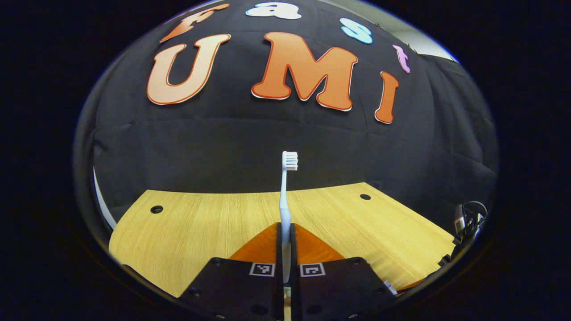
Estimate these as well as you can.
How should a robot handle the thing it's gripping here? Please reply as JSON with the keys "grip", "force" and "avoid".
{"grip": "hold it by the handle", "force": "gentle but firm enough that it doesn't slip or twist", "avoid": "touching the bristles or bending the neck"}
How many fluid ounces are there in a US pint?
16 fluid ounces
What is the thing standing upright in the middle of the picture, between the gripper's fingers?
A toothbrush
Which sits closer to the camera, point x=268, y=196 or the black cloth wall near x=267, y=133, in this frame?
black cloth wall near x=267, y=133
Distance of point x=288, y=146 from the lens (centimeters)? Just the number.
53.3
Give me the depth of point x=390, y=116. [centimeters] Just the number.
63.6
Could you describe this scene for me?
A gripper with orange fingers holds a toothbrush upright over a light wooden table, seen through a round fisheye view. Behind it hangs a dark cloth backdrop decorated with colourful letters, including a large "UMI". Some dark cables or similar items sit near the right edge of the table.
